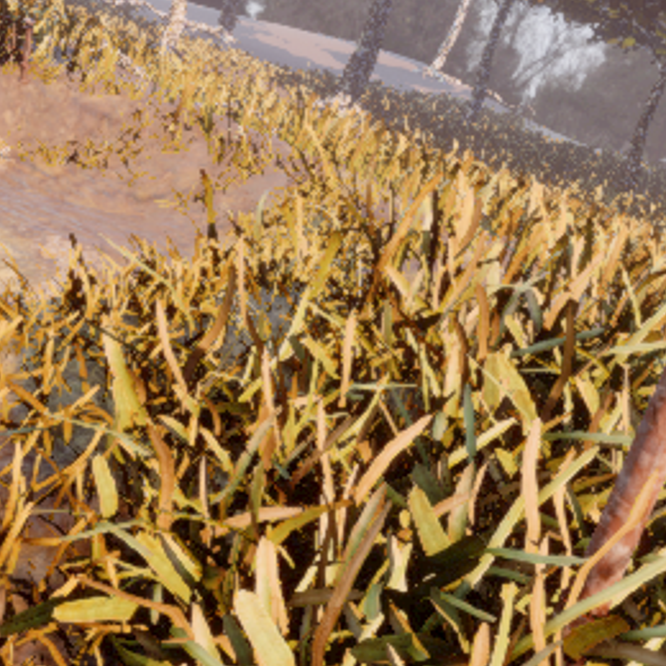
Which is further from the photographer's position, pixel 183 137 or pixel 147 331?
pixel 183 137

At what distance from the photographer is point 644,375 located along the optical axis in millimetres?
5108

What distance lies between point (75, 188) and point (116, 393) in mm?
9134

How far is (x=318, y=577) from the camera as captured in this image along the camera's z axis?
348 cm

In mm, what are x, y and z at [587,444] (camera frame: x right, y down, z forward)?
(1361, 563, 4346)

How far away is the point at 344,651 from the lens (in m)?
3.35

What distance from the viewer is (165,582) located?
3.42m

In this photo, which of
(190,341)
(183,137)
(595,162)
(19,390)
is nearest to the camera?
(19,390)

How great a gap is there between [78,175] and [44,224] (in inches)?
109

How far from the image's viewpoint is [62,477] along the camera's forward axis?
4.00m

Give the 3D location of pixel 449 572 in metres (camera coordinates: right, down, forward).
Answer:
(0.47, 0.91, 3.33)

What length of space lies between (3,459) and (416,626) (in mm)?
2193

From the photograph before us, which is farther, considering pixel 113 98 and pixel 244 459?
pixel 113 98

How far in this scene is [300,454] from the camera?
163 inches

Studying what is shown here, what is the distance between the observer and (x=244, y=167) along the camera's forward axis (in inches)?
523

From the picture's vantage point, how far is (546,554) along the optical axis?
3249mm

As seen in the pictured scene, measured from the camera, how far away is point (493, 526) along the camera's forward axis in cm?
452

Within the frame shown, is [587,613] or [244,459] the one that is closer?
[587,613]

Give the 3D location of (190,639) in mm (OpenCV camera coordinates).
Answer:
(-477, 1033, 3037)

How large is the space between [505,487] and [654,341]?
7.21 feet

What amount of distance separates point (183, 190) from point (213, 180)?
520 mm

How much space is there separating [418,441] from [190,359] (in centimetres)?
135

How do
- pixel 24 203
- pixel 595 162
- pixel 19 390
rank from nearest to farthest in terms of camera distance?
pixel 19 390
pixel 24 203
pixel 595 162
